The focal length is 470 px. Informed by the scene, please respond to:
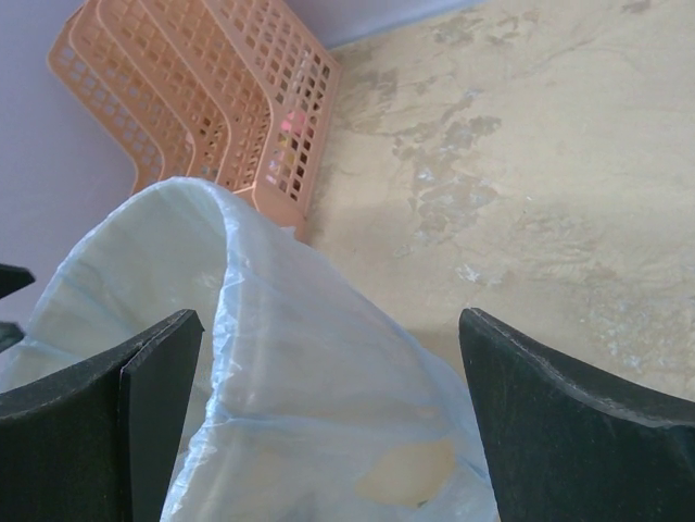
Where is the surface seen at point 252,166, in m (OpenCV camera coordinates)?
(-0.130, -0.127, 0.640)

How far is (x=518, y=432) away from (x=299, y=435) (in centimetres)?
11.1

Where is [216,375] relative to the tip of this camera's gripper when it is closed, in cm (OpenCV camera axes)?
(-4.3, 2.6, 2.6)

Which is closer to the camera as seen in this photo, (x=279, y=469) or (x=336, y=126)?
(x=279, y=469)

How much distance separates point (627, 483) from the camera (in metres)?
0.066

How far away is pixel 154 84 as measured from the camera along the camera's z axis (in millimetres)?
625

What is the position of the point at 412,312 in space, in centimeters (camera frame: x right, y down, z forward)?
(5.9, 4.8, 43.9)

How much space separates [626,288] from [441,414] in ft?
0.567

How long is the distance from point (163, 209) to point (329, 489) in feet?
0.646

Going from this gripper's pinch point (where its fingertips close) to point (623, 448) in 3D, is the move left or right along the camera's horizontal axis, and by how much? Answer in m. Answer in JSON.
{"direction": "right", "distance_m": 0.045}

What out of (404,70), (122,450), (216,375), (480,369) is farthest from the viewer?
(404,70)

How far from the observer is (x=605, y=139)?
398mm

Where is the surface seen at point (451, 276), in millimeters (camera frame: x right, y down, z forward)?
(93, 14, 430)

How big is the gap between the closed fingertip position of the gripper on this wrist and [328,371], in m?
0.066

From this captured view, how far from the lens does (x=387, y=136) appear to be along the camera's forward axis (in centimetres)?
56.7

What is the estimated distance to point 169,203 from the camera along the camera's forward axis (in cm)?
29.3

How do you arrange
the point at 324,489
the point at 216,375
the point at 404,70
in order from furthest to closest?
the point at 404,70 > the point at 324,489 > the point at 216,375

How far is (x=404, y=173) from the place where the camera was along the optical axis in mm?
523

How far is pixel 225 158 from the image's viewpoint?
1.975 feet

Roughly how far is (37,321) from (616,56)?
0.518m

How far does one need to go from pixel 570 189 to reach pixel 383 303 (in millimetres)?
193

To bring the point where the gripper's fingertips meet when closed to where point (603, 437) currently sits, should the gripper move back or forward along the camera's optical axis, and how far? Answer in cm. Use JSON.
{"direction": "back", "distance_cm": 7.8}

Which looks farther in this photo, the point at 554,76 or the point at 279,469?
the point at 554,76

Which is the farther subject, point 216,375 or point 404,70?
point 404,70

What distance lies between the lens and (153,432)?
0.109 m

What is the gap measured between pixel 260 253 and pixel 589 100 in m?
0.360

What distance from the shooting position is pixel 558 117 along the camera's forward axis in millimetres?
434
